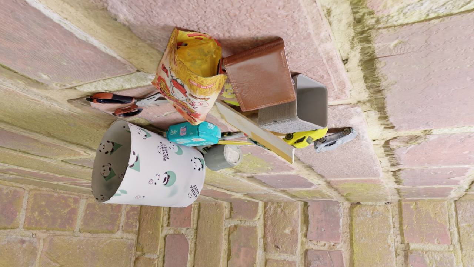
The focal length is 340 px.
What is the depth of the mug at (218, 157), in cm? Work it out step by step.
Endpoints: (204, 161), (241, 151)
True span ≈ 12.4 cm
Apparent span = sqrt((241 - 204)^2 + (161 - 151)^2) = 38 px
Distance from the camera = focal length * true span / apparent span = 340 * 12.4 / 38 = 110.9 cm
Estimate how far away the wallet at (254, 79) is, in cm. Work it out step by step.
Endpoints: (232, 87), (289, 69)
True span ≈ 10.0 cm
Apparent span = sqrt((289 - 232)^2 + (87 - 69)^2) = 60 px
Distance from the camera = focal length * true span / apparent span = 340 * 10.0 / 60 = 56.7 cm
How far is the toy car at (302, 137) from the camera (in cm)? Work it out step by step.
Endpoints: (282, 139), (327, 131)
True span ≈ 10.0 cm
Apparent span = sqrt((327 - 282)^2 + (139 - 131)^2) = 46 px
Distance from the camera = focal length * true span / apparent span = 340 * 10.0 / 46 = 73.9 cm
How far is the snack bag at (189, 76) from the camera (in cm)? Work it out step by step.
Endpoints: (211, 36), (179, 113)
True span ≈ 14.4 cm
Apparent span = sqrt((211 - 179)^2 + (113 - 36)^2) = 83 px
Distance from the camera = focal length * true span / apparent span = 340 * 14.4 / 83 = 59.0 cm
